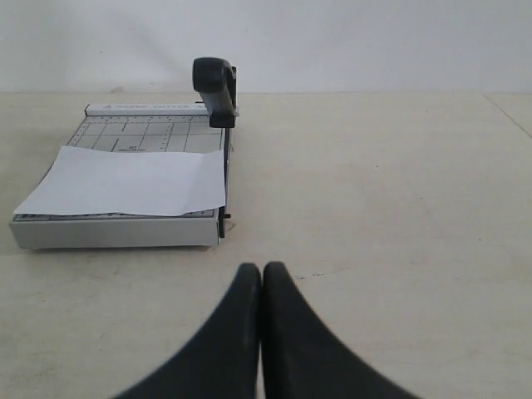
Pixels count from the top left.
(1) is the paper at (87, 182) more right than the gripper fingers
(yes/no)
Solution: no
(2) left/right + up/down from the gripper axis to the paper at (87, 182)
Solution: Move the gripper 16.7 centimetres to the left and 6.6 centimetres down.
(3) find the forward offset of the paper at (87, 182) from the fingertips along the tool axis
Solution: 27.8 centimetres or so.
